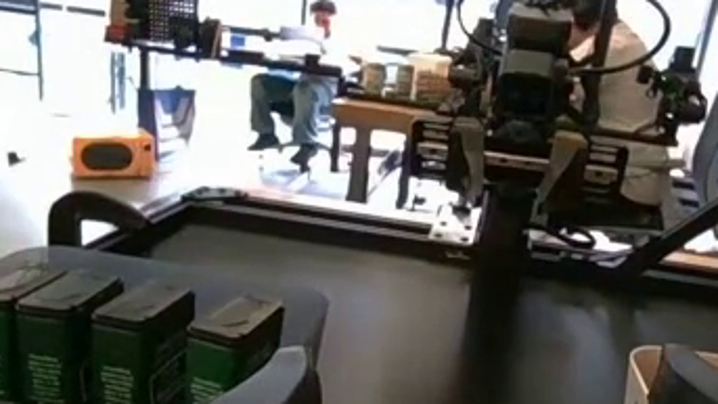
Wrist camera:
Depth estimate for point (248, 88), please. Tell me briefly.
The range from the camera to point (248, 88) is 3572 millimetres.

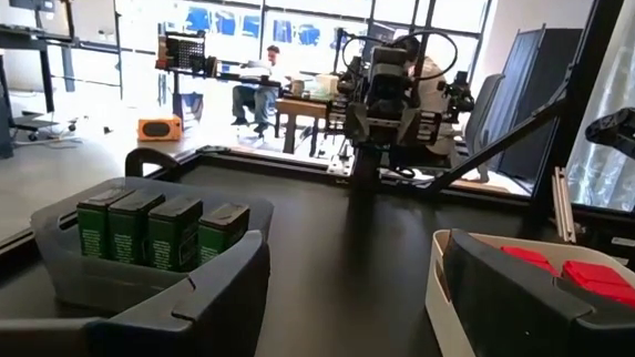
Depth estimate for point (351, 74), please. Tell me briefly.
The range from the camera to point (351, 74) is 563 millimetres.

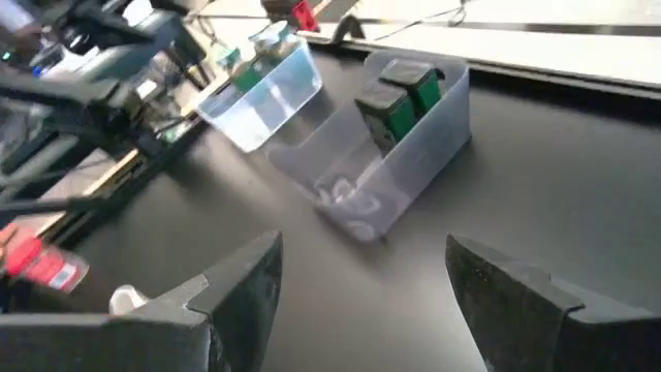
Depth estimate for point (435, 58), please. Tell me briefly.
The range from the camera to point (435, 58) is 330 millimetres.

